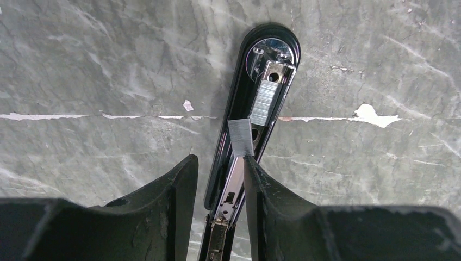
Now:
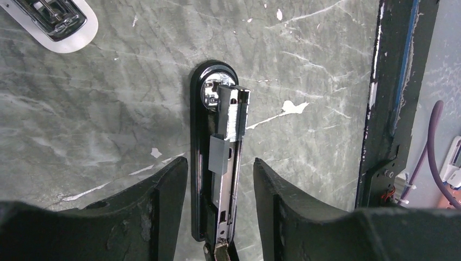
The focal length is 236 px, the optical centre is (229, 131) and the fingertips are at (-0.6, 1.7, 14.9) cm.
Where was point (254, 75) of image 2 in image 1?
[328, 57]
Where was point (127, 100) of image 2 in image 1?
[172, 42]
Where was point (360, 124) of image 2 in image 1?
out of view
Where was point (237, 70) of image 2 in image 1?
[305, 44]
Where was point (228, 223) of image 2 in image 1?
[234, 207]
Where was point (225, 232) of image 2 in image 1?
[229, 214]
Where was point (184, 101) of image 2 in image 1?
[230, 62]
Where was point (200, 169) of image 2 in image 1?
[224, 138]
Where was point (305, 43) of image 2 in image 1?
[429, 32]
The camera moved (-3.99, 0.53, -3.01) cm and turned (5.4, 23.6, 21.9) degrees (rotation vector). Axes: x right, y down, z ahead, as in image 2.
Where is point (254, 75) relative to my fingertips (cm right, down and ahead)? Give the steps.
Match in image 1: (328, 57)
Lens distortion: small
With the camera's turn undone = (328, 57) rotated by (-5.4, -23.6, -21.9) degrees = (199, 73)
Parallax in x = 199 - 254 = -55 px
Pixels from centre = 199 - 229 = -30 px
Depth = (focal length * move right - pixels from centre * move ahead) / parallax = (236 * (-3.99) - (-30) * (-3.01)) / (-55) = (-941.64 - 90.3) / (-55) = -1031.94 / (-55) = 18.8 cm
Right of the camera = (x - centre x) * depth / focal length = (254 - 229) * 18.8 / 236 = 2.0 cm
Down from the camera = (y - centre y) * depth / focal length = (75 - 131) * 18.8 / 236 = -4.5 cm
Offset = (right, down, depth) - fingertips = (2.0, -4.5, 18.8) - (-0.6, 1.7, 14.9) = (2.6, -6.2, 3.9) cm
Between the fingers? no
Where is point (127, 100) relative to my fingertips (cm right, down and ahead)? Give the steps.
Match in image 1: (172, 42)
Lens distortion: small
With the camera's turn undone = (172, 42) rotated by (-5.4, -23.6, -21.9) degrees = (22, 102)
Parallax in x = 22 - 127 = -105 px
Pixels from centre = 22 - 229 = -207 px
Depth = (focal length * move right - pixels from centre * move ahead) / parallax = (236 * (-3.99) - (-207) * (-3.01)) / (-105) = (-941.64 - 623.07) / (-105) = -1564.71 / (-105) = 14.9 cm
Right of the camera = (x - centre x) * depth / focal length = (127 - 229) * 14.9 / 236 = -6.4 cm
Down from the camera = (y - centre y) * depth / focal length = (100 - 131) * 14.9 / 236 = -2.0 cm
Offset = (right, down, depth) - fingertips = (-6.4, -2.0, 14.9) - (-0.6, 1.7, 14.9) = (-5.8, -3.7, 0.0) cm
Between the fingers? no
